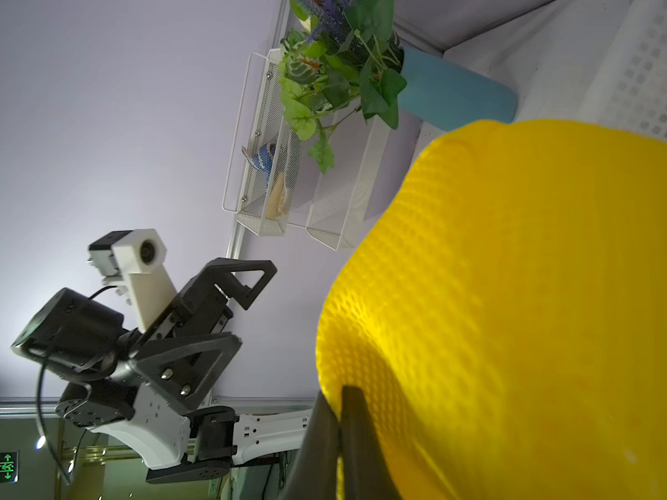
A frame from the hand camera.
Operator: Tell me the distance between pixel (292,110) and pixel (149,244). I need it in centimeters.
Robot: Measured point to point, pixel (292,110) and pixel (149,244) are 22.9 cm apart.
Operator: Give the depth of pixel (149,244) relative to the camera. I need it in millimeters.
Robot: Pixel (149,244) has a depth from the camera of 263 mm.
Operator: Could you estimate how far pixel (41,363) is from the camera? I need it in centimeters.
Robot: Measured from the camera, pixel (41,363) is 27.2 cm away.
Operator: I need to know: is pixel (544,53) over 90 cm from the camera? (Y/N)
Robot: N
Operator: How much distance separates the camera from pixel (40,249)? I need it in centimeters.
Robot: Relative to the camera, pixel (40,249) sits at a depth of 60.1 cm.
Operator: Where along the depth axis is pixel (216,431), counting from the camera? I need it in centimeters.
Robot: Looking through the camera, pixel (216,431) is about 50.4 cm away.
